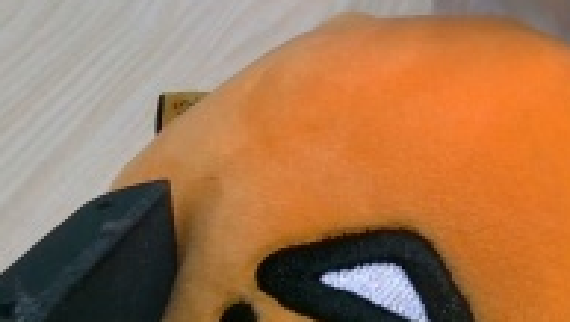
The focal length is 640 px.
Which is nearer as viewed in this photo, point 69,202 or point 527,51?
point 527,51

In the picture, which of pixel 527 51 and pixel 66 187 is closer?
pixel 527 51

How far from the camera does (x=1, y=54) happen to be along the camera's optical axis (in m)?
0.28

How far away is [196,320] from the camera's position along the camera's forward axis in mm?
88

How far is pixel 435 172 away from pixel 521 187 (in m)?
0.01

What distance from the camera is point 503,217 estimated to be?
3.33 inches

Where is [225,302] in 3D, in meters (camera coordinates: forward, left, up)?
(0.088, 0.008, -0.019)

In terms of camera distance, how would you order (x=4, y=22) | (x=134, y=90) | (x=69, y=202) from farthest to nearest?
(x=4, y=22) → (x=134, y=90) → (x=69, y=202)

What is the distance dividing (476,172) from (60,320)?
55mm

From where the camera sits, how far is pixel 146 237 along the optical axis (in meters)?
0.09

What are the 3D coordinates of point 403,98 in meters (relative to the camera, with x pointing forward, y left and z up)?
(0.096, -0.018, 0.009)

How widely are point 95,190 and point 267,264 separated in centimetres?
14.6

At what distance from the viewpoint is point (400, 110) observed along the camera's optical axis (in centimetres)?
9.5

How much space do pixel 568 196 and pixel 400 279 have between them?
27 millimetres

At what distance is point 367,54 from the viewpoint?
0.10 metres

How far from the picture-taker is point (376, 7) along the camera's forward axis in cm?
29.1

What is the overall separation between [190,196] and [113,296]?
27mm

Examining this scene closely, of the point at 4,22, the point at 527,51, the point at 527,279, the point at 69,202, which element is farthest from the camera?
the point at 4,22

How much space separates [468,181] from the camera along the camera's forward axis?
3.43 inches

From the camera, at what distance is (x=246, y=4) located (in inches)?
11.65

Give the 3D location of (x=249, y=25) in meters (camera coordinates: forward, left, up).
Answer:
(0.285, 0.014, 0.059)

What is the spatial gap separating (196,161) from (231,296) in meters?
0.02
